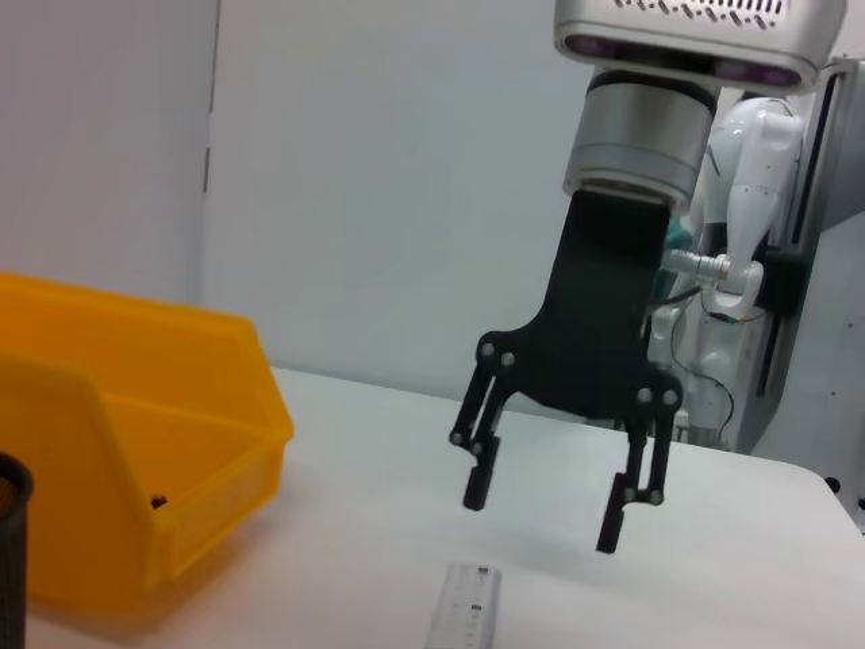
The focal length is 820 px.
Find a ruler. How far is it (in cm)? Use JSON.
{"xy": [464, 621], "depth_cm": 41.9}
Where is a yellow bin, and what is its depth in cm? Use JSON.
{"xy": [145, 418], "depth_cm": 48.8}
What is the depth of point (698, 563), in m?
0.515
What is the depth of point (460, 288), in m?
0.778
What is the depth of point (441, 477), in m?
0.597
